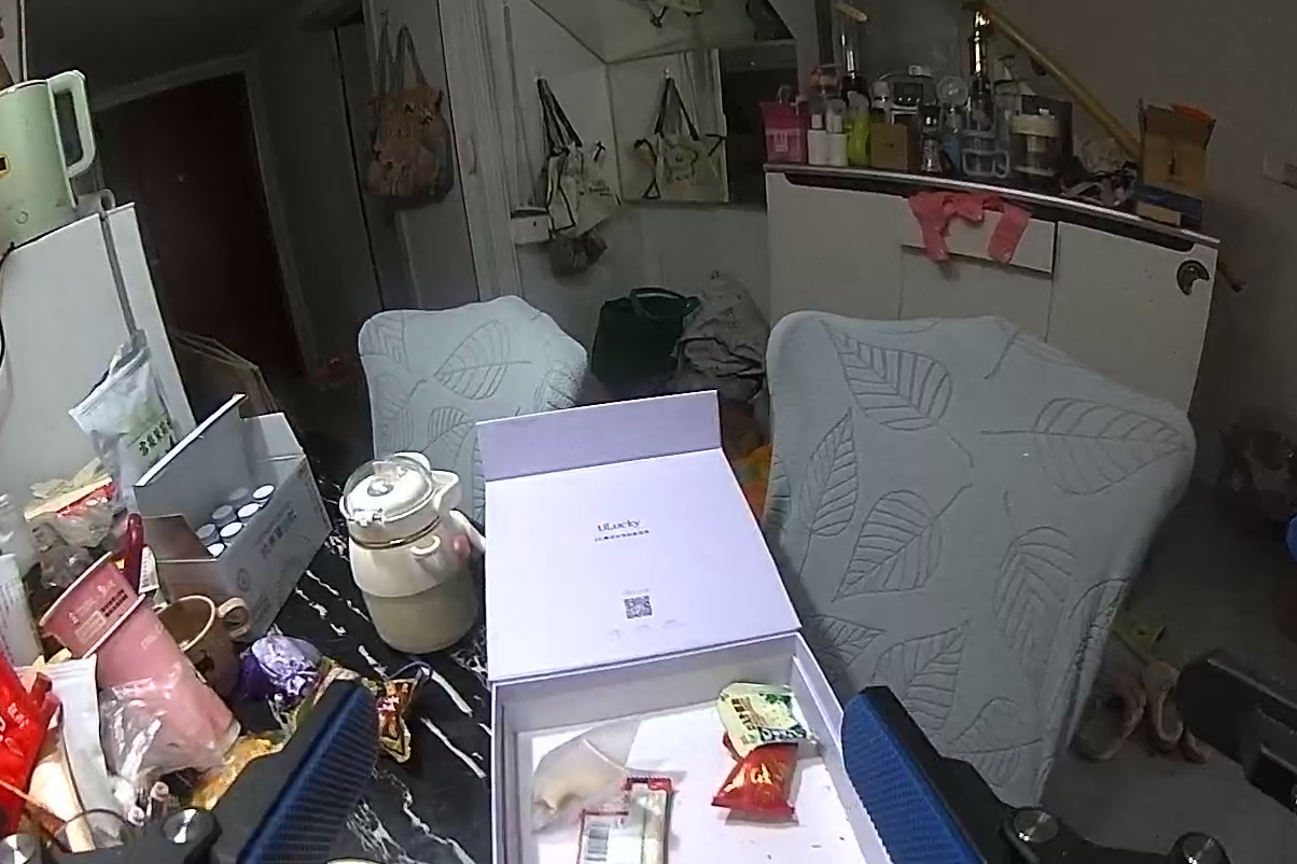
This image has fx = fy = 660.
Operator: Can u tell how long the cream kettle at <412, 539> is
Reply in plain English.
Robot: The length of the cream kettle at <412, 539> is about 0.166 m.
